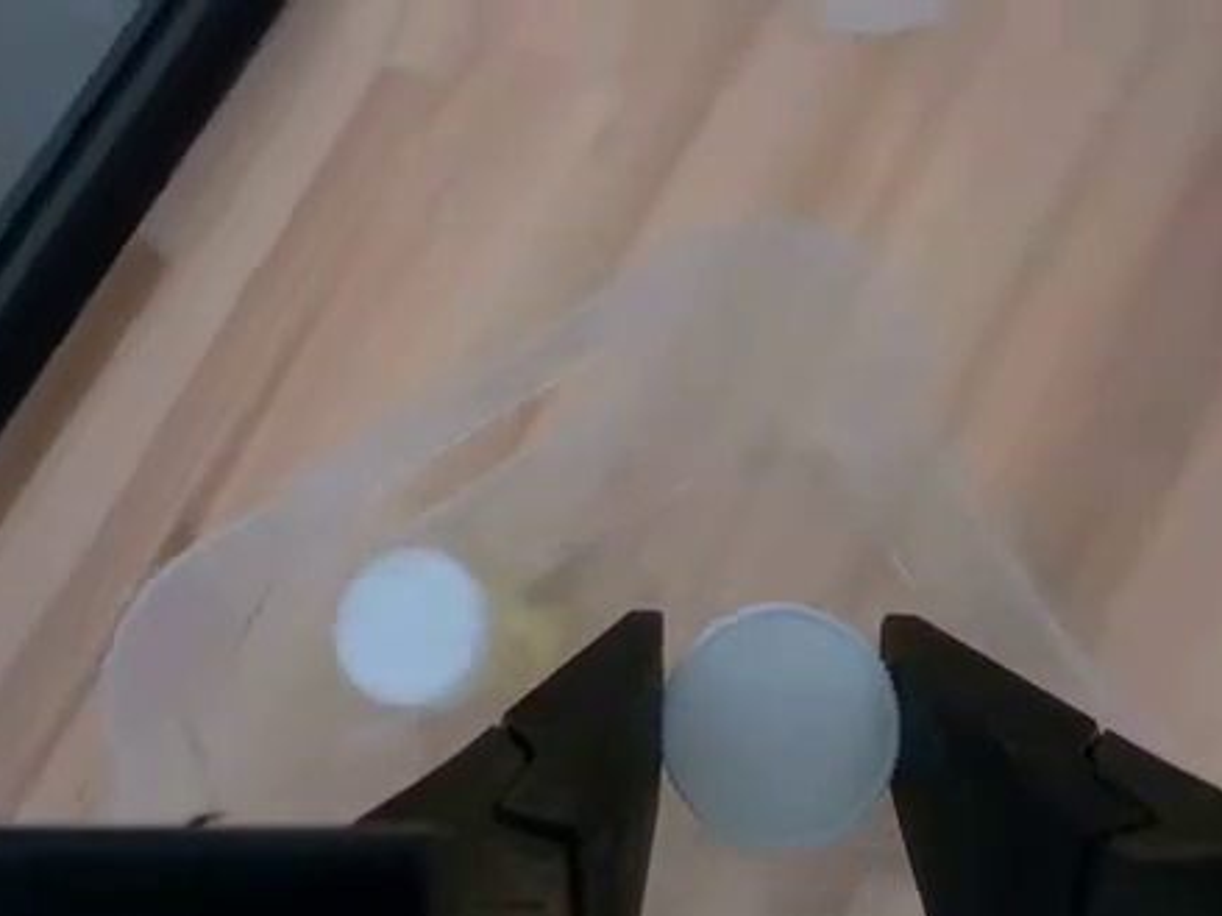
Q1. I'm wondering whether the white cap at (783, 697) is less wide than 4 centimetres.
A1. Yes

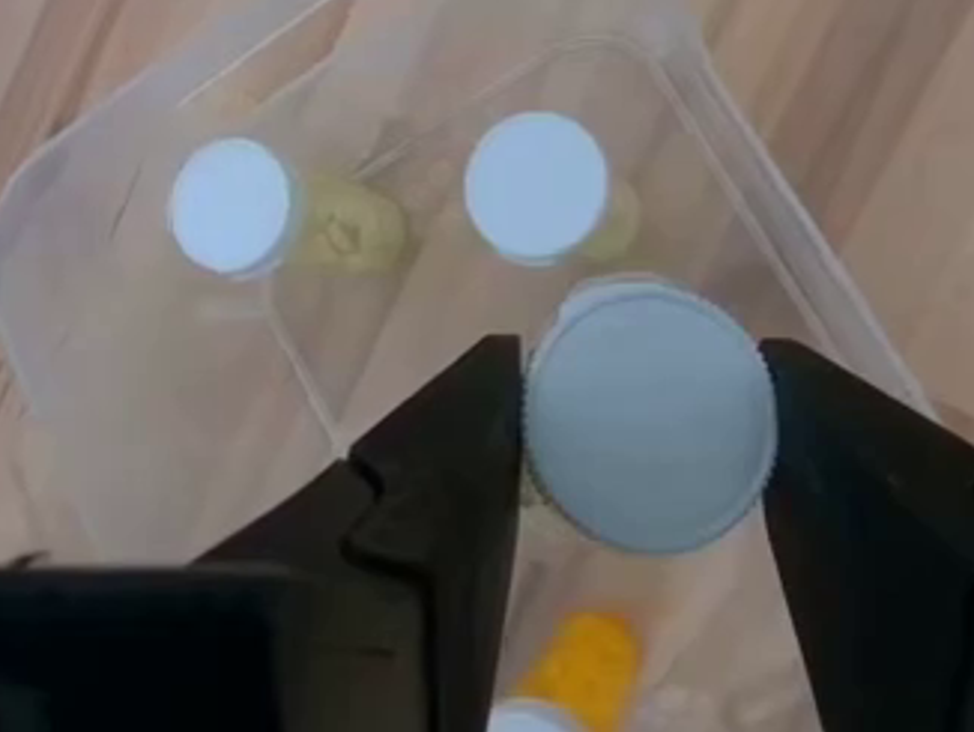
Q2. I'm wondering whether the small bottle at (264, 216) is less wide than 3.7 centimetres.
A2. Yes

